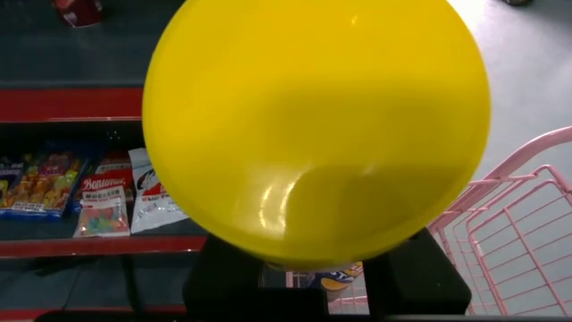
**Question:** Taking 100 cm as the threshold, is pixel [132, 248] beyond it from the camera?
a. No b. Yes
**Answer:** a

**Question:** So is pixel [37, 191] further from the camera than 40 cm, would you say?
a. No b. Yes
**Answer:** b

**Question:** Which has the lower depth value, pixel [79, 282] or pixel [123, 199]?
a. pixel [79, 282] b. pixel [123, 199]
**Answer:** b

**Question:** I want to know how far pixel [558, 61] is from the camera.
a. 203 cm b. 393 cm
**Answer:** a

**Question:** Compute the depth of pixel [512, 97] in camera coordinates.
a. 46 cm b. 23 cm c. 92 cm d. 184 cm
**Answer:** d

